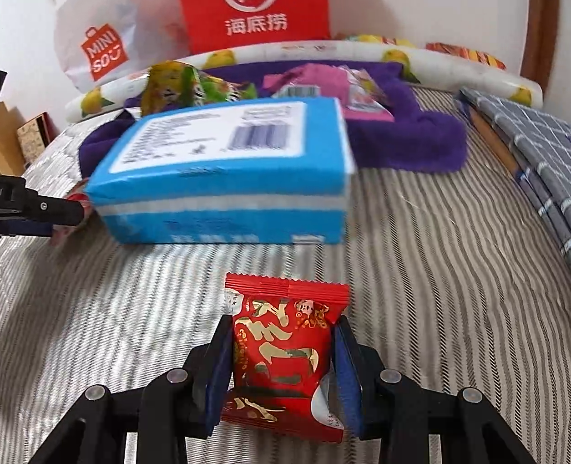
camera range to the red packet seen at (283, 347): 9.4 cm
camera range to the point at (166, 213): 15.3 cm
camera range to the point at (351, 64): 32.4 cm
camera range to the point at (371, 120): 19.5 cm
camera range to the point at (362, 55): 32.4 cm
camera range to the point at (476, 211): 17.7 cm
